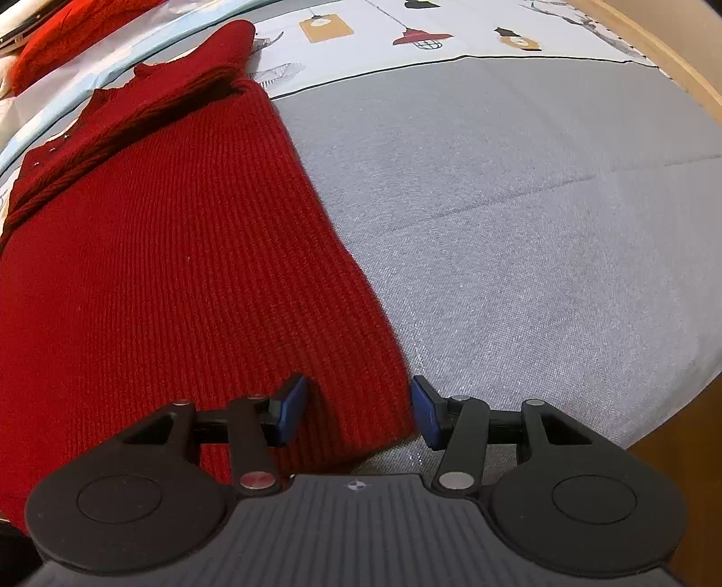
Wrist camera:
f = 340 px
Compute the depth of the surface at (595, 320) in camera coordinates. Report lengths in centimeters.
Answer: 15.9 centimeters
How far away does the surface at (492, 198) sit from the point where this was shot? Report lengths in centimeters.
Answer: 19.9 centimeters
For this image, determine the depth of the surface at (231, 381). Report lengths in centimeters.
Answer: 14.8 centimeters
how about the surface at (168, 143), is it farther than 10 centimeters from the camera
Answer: yes
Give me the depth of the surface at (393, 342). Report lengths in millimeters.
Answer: 154 millimeters
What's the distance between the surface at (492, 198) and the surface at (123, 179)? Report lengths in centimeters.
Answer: 31.9 centimeters
